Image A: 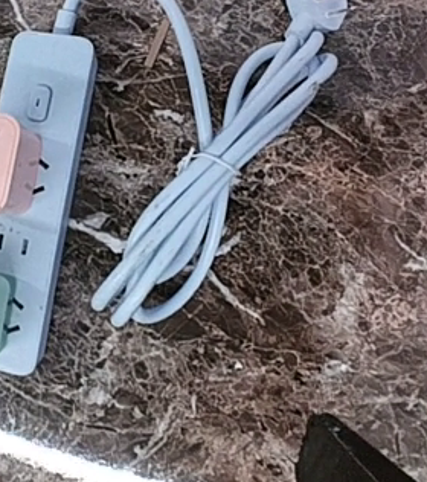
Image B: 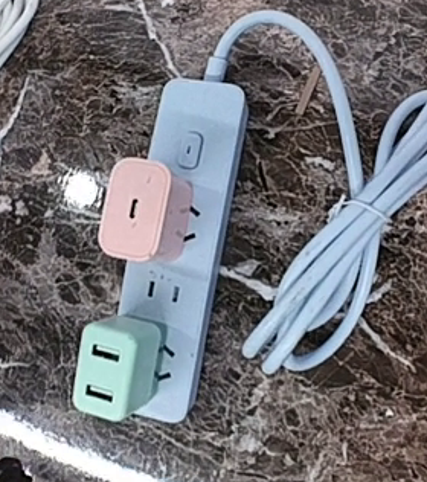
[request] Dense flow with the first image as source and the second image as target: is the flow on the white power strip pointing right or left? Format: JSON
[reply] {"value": "right"}
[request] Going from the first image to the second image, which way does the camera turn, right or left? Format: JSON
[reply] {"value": "left"}
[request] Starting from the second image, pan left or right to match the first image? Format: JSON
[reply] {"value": "right"}
